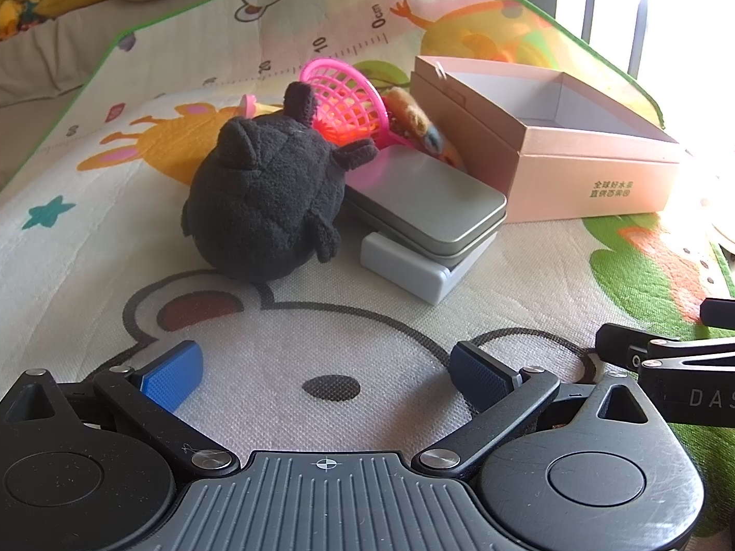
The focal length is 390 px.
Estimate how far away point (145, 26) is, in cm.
67.9
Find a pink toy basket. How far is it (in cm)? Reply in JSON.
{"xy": [350, 104], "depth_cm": 23.9}
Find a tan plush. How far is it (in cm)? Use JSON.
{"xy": [415, 117], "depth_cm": 22.9}
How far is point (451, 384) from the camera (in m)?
0.146
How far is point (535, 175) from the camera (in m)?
0.211
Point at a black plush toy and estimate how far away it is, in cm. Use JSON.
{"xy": [267, 202], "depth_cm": 15.6}
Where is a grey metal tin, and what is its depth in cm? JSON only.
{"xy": [428, 202], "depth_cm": 19.2}
